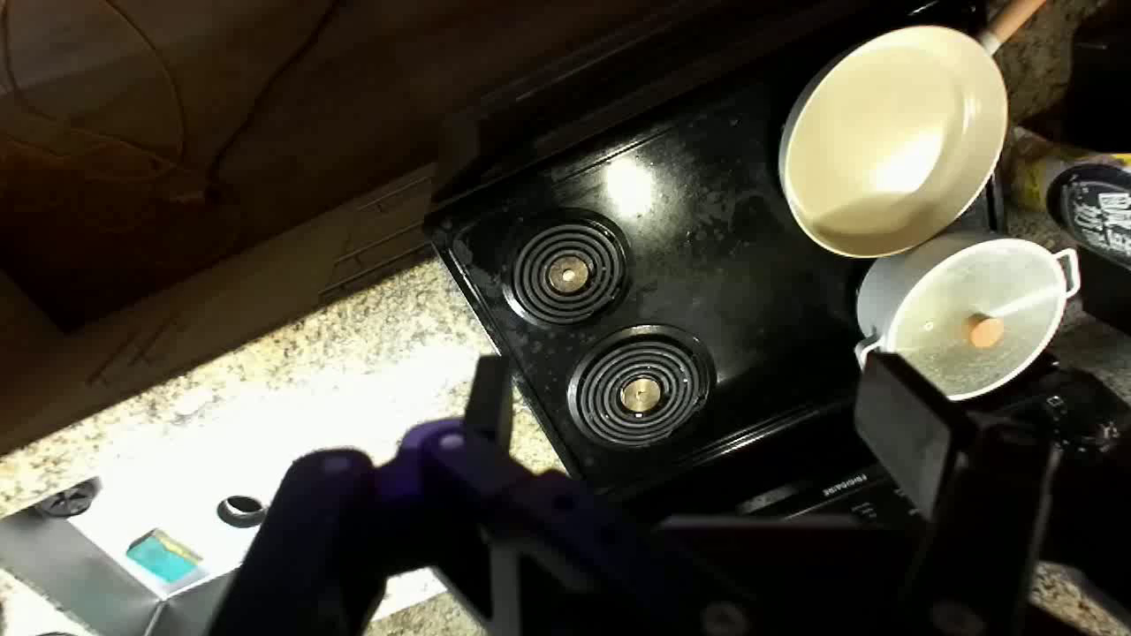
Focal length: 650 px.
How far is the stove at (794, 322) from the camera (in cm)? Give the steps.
Physical size ≈ 60.5 cm
Opposite edges: (690, 88), (867, 484)
Apparent size = √((867 − 690)² + (484 − 88)²) = 434 px
Depth = focal length × physical size ÷ apparent size = 650 × 60.5 ÷ 434 = 90.6 cm
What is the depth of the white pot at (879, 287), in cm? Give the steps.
Physical size ≈ 26.4 cm
Opposite edges: (859, 293), (1054, 333)
Apparent size = √((1054 − 859)² + (333 − 293)²) = 199 px
Depth = focal length × physical size ÷ apparent size = 650 × 26.4 ÷ 199 = 86.2 cm
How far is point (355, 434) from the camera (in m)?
1.04
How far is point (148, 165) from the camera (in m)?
1.56
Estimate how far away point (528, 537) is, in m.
0.09
